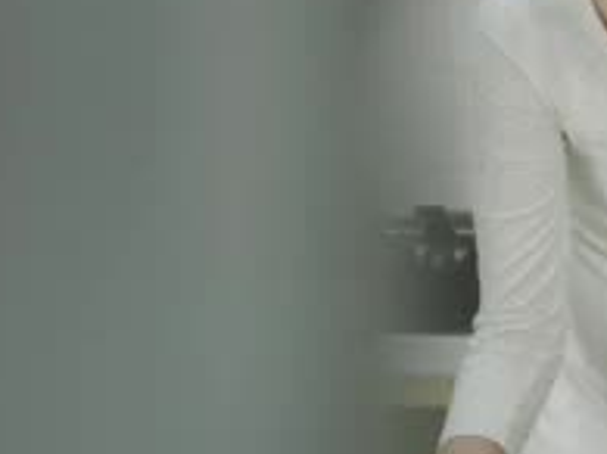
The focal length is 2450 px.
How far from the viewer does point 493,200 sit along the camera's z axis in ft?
5.47

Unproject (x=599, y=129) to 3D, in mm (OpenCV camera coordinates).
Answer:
(212, -70, 1747)

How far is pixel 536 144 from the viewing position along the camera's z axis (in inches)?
66.9

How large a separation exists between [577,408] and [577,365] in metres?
0.03

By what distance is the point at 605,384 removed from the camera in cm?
189

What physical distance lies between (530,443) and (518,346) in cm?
25

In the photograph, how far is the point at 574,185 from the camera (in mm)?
1831

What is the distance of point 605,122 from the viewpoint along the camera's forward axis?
174cm

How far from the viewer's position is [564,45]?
68.4 inches

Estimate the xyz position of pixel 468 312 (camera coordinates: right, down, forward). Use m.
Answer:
(0.19, 0.10, 2.78)

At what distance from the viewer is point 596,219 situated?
183 centimetres

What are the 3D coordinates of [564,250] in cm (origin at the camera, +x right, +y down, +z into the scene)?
(19, 2, 181)

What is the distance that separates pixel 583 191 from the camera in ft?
5.97

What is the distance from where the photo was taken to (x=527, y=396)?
1.73 m

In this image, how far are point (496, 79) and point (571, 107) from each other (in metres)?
0.06
